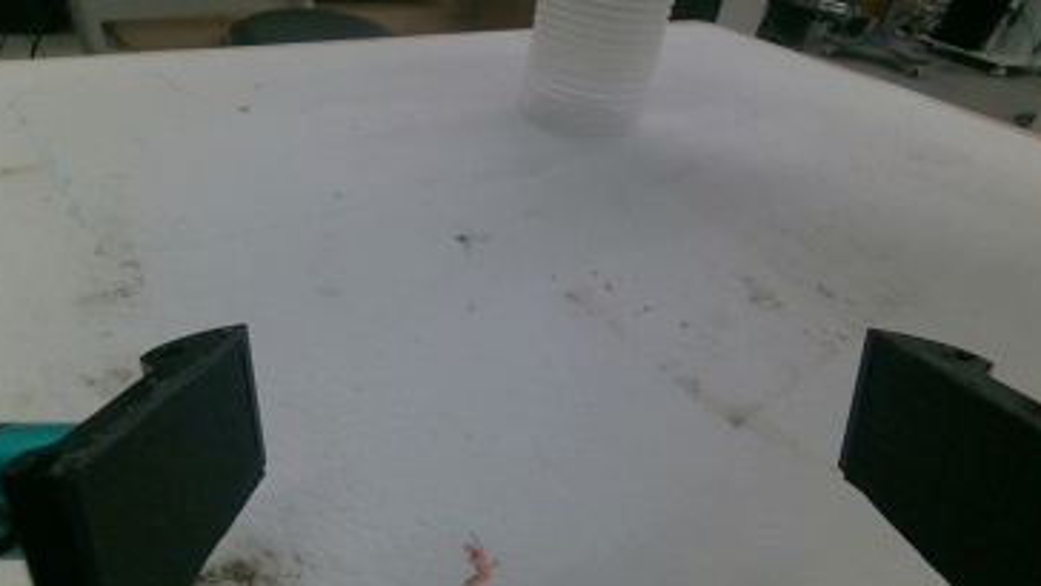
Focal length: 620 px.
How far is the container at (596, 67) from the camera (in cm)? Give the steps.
Actual size: about 6.8 cm
Edge pixels: (527, 68), (653, 68)
Apparent size = 653 - 527 = 126 px
Depth = focal length * actual size / apparent size = 620 * 6.8 / 126 = 33.5 cm
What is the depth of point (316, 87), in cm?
35.3
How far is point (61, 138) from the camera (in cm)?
26.6
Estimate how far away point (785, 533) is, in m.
0.155
